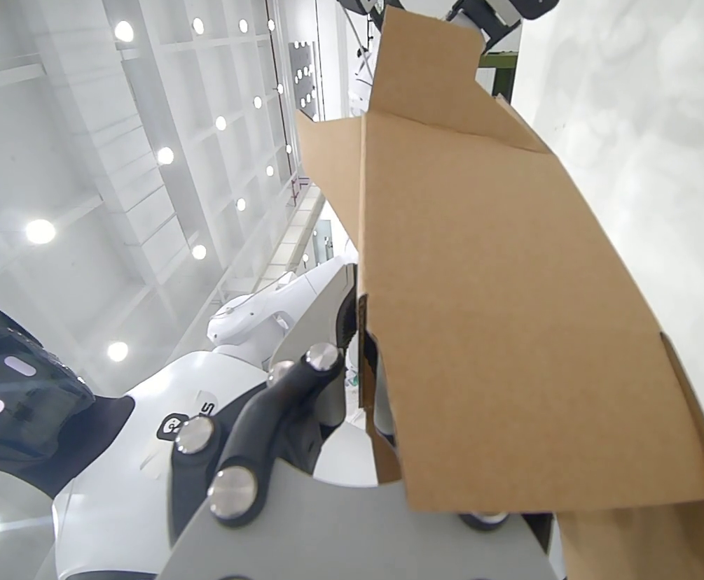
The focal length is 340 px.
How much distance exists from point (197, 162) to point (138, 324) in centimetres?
258.6

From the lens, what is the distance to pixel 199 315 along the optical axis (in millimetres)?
5490

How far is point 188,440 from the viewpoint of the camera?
73 mm

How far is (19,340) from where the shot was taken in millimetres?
423

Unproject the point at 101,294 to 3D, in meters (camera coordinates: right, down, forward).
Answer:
(-3.205, 0.061, 4.322)

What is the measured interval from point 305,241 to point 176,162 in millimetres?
2729

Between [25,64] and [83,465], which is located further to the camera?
[25,64]

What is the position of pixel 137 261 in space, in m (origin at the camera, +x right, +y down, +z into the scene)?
(-2.899, -0.391, 4.540)

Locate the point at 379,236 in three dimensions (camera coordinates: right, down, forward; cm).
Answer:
(0.7, -1.4, 8.4)

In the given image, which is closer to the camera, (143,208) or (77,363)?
(77,363)

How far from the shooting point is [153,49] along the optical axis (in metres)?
4.112

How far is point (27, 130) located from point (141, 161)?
1220mm

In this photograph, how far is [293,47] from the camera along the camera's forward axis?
252.90 inches

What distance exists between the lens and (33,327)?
363.9 centimetres

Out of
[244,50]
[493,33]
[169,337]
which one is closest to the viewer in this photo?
[493,33]

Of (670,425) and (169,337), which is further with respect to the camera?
(169,337)

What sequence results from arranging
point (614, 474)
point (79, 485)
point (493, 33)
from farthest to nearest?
1. point (79, 485)
2. point (493, 33)
3. point (614, 474)

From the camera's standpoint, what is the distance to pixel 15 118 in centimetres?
334.5

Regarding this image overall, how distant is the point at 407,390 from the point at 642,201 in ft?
1.056

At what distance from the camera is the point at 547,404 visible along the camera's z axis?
0.208 feet

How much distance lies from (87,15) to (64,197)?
2.205m

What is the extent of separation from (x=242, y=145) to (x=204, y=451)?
7.130 meters

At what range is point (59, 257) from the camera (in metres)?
3.872
